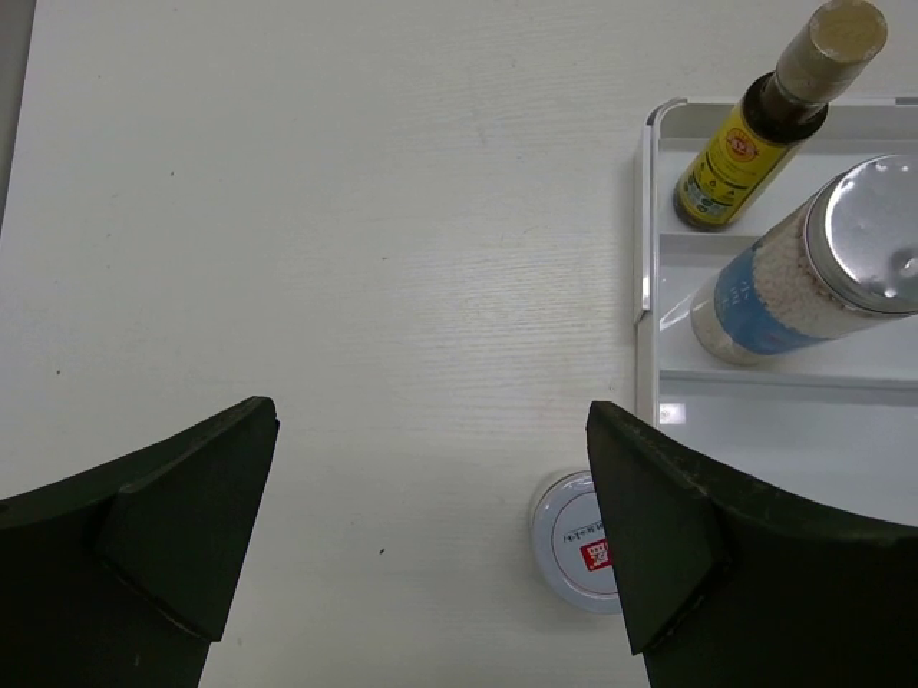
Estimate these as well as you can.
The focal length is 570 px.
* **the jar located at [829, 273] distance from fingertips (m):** 0.16
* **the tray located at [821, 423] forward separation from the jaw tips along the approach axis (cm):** 9
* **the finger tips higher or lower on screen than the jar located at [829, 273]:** lower
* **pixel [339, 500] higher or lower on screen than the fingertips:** lower
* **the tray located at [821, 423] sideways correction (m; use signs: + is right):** 0.23
